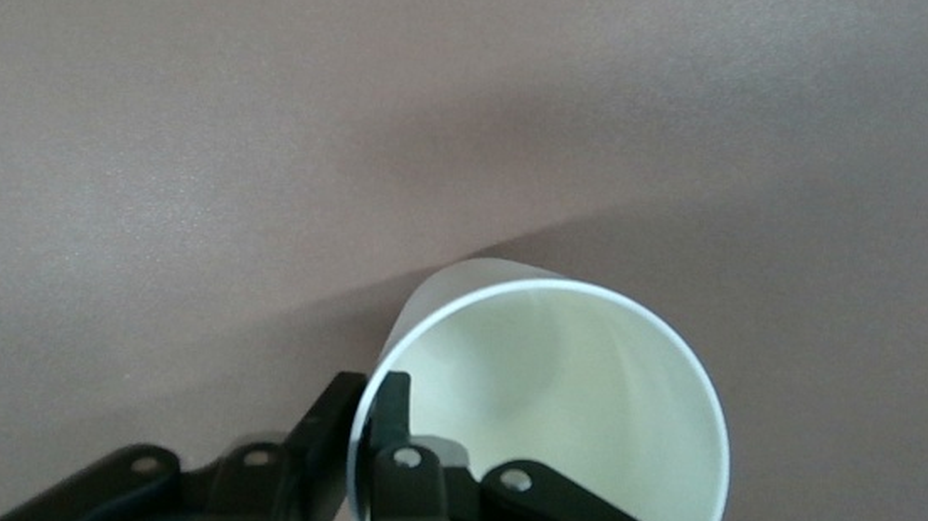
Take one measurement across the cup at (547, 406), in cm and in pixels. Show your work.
Physical size ≈ 8.2 cm
Endpoints: (358, 404), (722, 409)
Size in the image = √((722 − 358)² + (409 − 404)²) = 364 px
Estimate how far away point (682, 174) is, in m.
0.223
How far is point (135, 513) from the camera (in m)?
0.104
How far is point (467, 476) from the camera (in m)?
0.120
